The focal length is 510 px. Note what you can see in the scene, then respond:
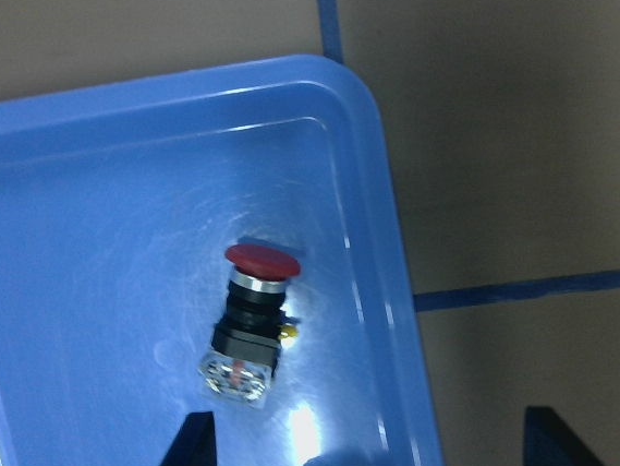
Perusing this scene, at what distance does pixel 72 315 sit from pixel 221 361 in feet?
0.297

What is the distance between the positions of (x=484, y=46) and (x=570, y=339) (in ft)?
0.544

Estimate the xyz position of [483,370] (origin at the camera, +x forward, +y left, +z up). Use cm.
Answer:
(27.6, -9.6, -7.6)

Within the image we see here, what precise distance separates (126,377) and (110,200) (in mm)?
96

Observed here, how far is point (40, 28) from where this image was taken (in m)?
0.268

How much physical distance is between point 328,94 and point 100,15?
129mm

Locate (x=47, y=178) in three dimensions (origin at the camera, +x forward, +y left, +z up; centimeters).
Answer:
(27.0, 13.8, 2.9)

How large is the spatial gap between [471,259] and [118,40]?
0.220m

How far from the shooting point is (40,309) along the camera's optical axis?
27.5cm

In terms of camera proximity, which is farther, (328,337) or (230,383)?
(328,337)

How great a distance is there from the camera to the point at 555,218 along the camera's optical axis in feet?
0.885

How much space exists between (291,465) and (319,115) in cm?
19.0

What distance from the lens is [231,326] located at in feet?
0.813

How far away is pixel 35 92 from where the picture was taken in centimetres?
27.1

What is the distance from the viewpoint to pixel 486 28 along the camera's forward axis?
0.865 ft

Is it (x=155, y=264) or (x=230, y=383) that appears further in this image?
(x=155, y=264)

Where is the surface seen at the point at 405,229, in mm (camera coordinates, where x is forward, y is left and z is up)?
(272, -52, 2)

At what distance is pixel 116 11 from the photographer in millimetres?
267

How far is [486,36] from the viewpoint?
0.866 feet

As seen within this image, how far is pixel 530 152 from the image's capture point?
0.267 m

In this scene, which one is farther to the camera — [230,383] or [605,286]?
[605,286]
